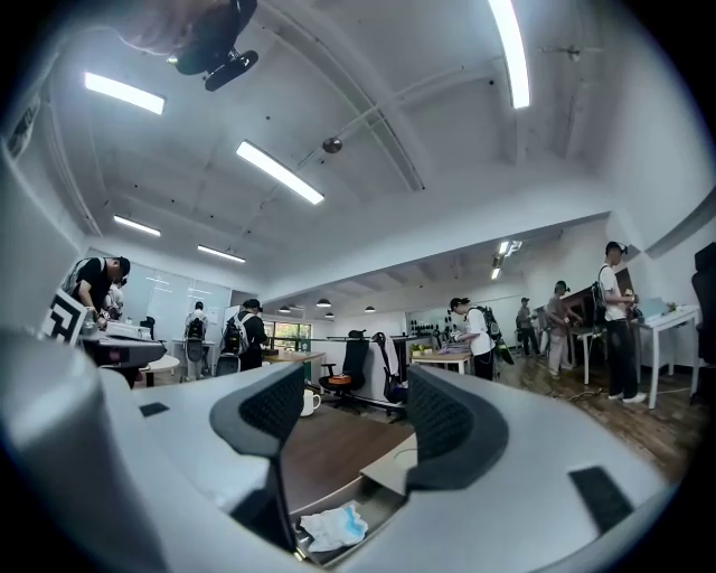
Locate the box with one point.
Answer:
(385,492)

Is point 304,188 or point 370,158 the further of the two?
point 370,158

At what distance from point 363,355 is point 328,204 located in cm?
295.9

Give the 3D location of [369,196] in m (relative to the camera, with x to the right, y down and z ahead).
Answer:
(0.254, -1.713, 3.094)

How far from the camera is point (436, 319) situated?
4.937m

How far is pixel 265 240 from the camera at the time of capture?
4.502 meters

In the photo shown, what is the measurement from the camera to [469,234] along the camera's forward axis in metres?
2.036

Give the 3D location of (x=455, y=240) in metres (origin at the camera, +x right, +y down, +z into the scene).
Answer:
(1.395, -0.616, 2.146)

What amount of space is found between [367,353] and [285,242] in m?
3.916

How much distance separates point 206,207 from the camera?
9.745ft

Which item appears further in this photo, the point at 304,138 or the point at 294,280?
the point at 294,280

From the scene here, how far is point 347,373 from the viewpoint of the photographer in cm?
226.1

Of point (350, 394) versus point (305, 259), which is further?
point (305, 259)

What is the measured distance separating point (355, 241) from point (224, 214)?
3257 mm

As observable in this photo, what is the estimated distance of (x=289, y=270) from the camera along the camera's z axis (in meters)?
4.621

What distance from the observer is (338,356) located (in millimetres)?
2801

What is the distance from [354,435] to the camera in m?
0.452

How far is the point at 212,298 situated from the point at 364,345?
4637 millimetres
